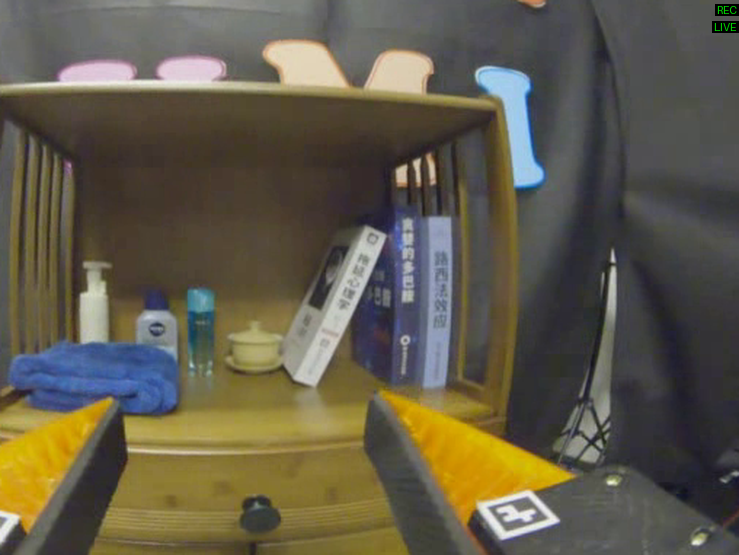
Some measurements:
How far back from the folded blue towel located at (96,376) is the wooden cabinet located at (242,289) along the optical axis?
Roughly 332mm.
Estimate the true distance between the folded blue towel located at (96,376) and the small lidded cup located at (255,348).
Roughly 255mm.
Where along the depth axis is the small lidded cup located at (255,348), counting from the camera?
Roughly 645mm.
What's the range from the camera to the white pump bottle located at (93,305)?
Roughly 598mm.
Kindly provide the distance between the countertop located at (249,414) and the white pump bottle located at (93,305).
Roughly 308mm.
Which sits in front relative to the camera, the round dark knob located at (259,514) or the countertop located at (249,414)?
The round dark knob.
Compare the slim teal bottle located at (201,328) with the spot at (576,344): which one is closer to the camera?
The slim teal bottle located at (201,328).
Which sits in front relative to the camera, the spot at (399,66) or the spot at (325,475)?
The spot at (325,475).
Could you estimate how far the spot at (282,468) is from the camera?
Roughly 409mm.
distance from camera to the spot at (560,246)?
Roughly 992mm.
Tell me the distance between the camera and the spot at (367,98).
Roughly 453mm.
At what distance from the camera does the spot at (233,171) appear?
Roughly 733mm.
